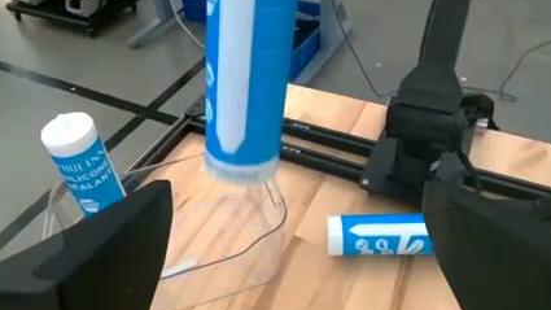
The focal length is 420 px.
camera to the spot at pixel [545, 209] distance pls 496 mm
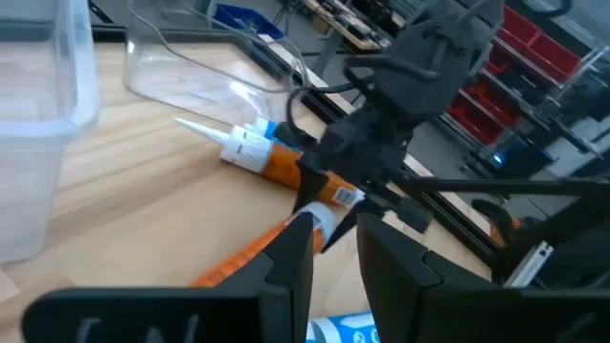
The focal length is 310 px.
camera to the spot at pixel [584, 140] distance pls 3116 mm
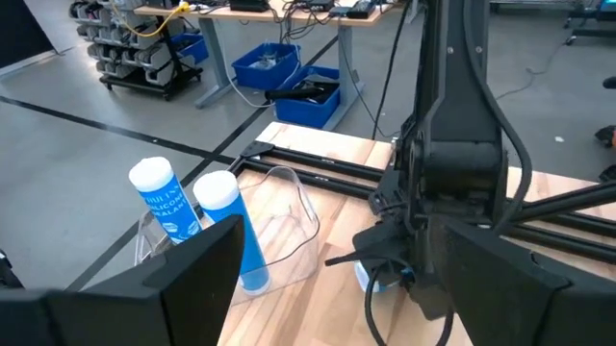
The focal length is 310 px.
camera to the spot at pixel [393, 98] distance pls 2432 mm
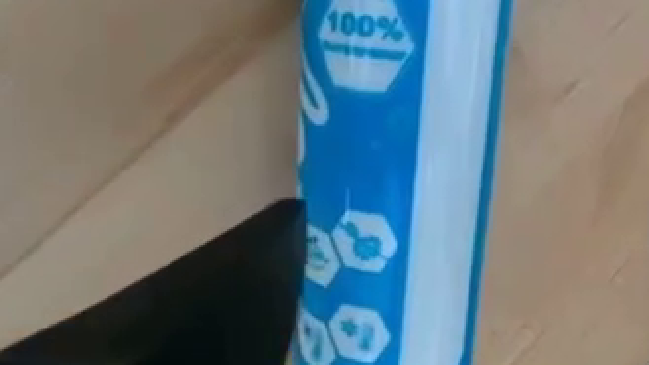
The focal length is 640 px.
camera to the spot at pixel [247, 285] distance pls 84 mm
